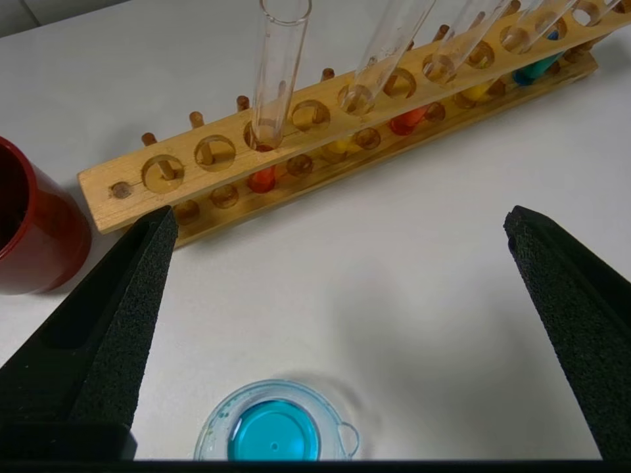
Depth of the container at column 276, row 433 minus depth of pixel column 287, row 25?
~13.6 cm

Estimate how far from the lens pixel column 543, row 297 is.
~10.4 cm

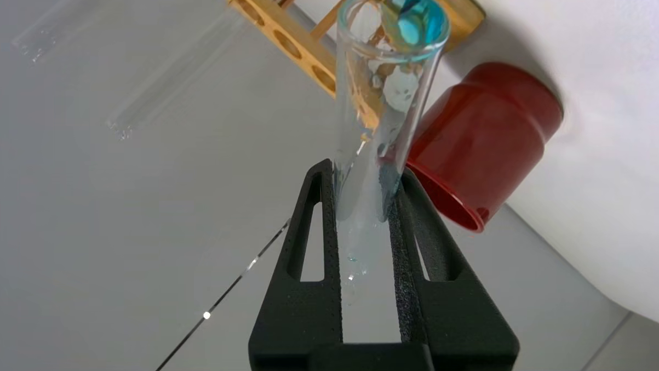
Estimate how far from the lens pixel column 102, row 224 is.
~41.5 cm

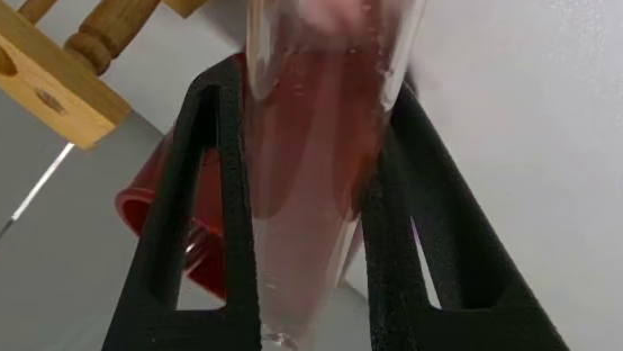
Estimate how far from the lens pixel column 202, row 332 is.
~8.0 cm

